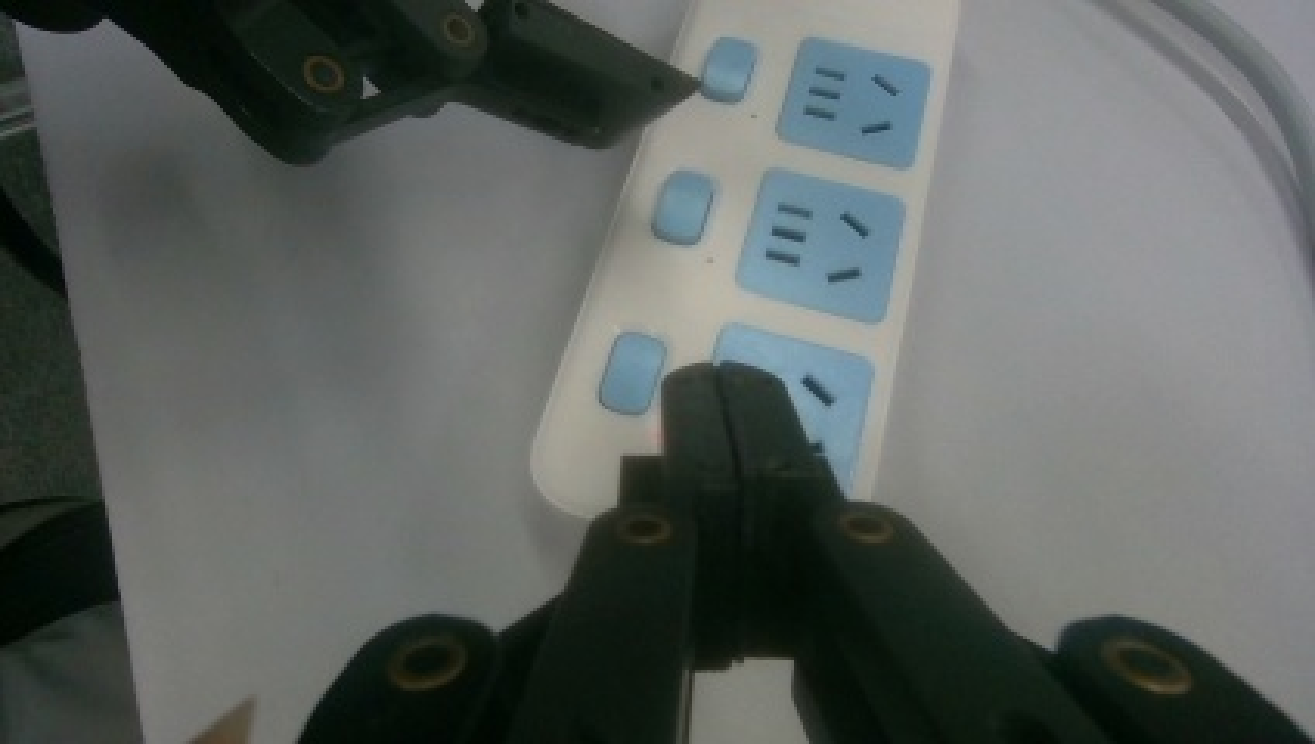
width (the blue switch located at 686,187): 1.1 cm
